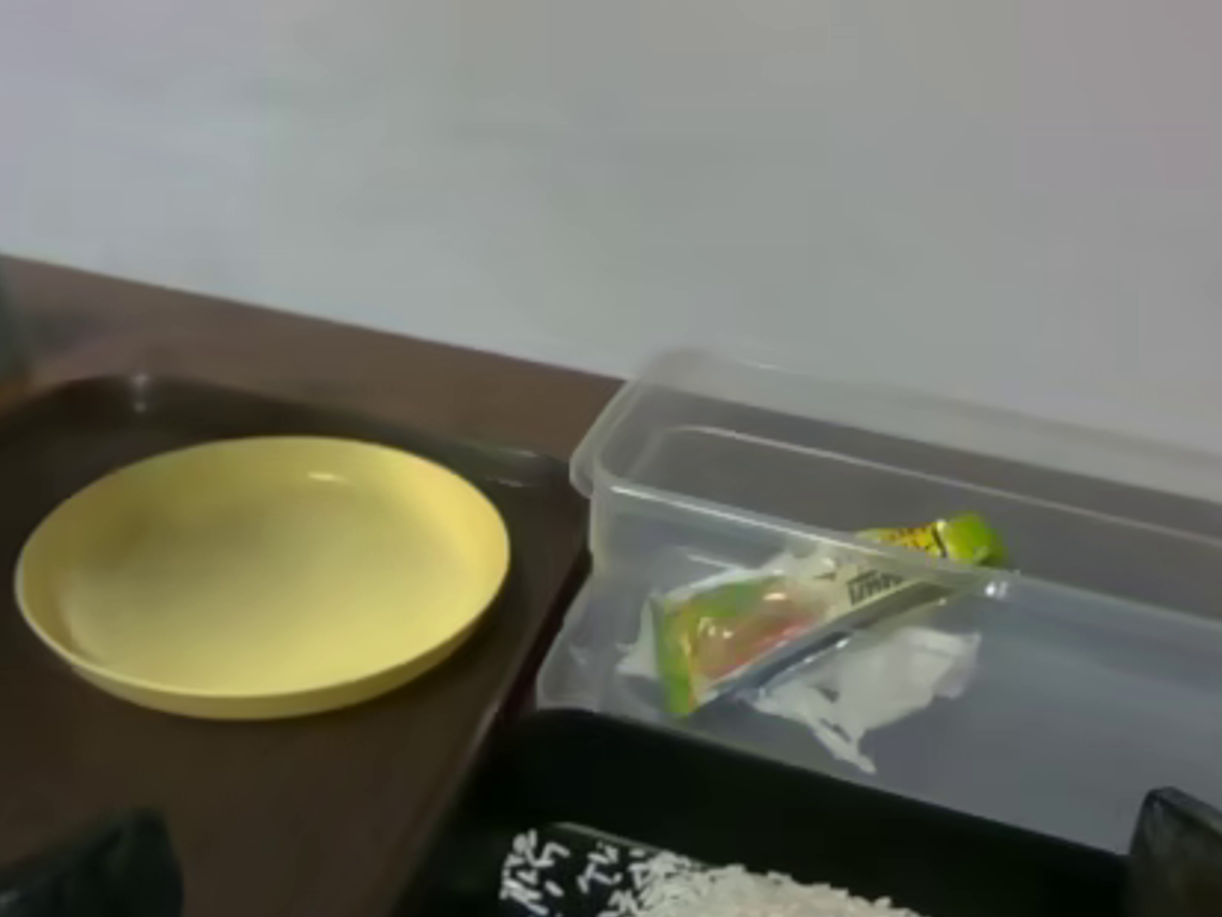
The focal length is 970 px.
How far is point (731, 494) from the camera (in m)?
0.391
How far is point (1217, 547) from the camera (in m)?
0.371
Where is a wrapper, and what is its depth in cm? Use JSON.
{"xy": [805, 618], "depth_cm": 34.4}
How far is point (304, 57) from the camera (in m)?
0.577
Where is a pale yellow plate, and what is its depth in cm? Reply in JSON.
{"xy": [262, 571], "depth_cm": 40.0}
